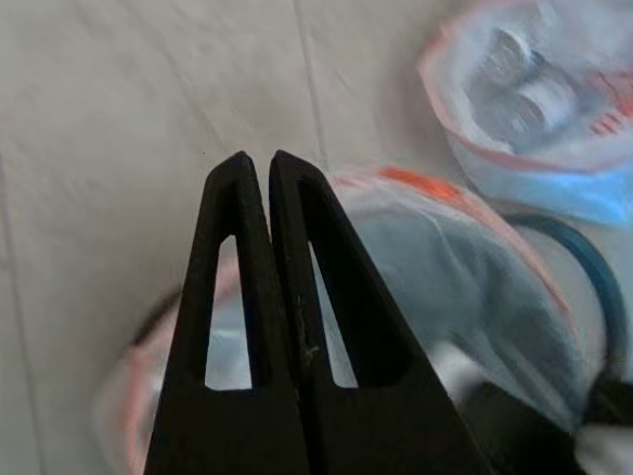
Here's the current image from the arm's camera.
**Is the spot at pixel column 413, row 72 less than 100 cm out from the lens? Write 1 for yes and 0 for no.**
1

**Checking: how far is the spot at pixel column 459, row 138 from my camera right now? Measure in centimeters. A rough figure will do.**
68 cm.

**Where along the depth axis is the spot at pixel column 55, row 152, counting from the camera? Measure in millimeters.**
584 mm.

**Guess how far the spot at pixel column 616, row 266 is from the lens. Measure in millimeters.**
849 mm.

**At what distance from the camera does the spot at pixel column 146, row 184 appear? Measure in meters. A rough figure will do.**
0.62 m.

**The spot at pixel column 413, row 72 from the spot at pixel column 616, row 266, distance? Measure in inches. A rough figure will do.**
13 in.

